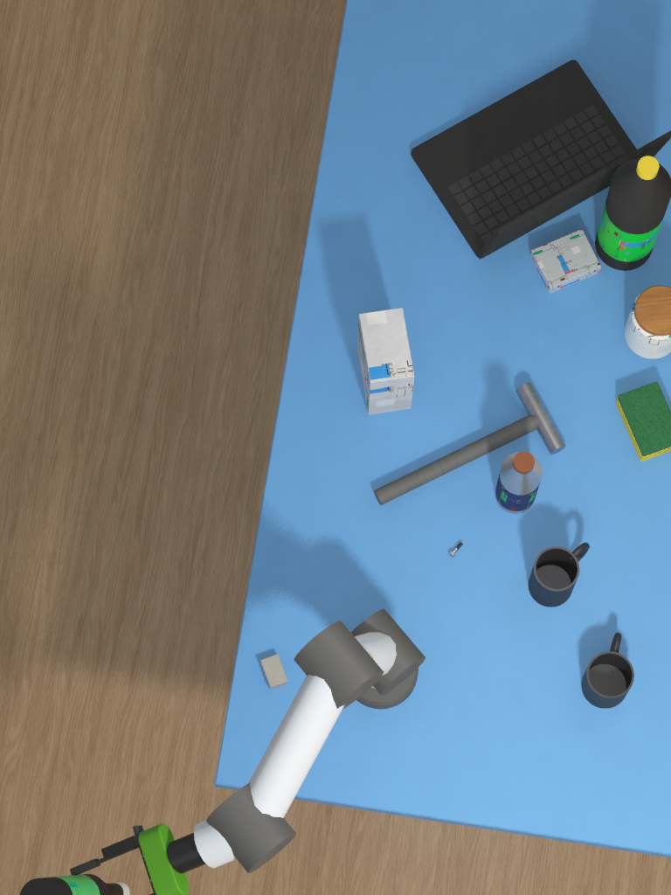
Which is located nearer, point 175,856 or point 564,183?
point 175,856

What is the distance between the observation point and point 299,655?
3508 millimetres

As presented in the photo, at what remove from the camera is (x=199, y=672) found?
446.3 centimetres

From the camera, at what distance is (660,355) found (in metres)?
3.948

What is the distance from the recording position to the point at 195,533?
4.530m

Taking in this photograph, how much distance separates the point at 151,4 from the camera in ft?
15.757

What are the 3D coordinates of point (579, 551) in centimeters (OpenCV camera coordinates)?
(35.0, 14.8, 379.2)

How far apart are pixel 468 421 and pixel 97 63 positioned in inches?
48.40

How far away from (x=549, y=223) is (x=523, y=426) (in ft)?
1.099

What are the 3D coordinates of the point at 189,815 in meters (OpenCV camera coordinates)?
(-0.243, 0.610, 4.396)

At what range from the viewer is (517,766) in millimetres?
3797

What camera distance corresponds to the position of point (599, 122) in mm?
4059

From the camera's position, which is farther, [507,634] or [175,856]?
[507,634]

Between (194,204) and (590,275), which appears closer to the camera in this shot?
(590,275)

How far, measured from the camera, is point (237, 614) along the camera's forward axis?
4491mm

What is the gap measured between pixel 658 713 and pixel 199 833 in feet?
2.392

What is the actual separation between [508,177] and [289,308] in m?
0.719
